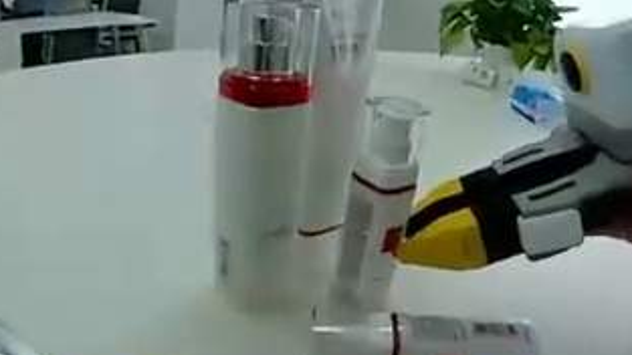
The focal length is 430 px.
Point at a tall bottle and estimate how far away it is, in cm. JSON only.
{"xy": [269, 37], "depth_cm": 18.3}
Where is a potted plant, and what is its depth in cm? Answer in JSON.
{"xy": [507, 17], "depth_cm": 97.3}
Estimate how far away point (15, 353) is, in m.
0.171
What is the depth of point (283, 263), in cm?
22.9
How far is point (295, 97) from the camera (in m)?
0.193
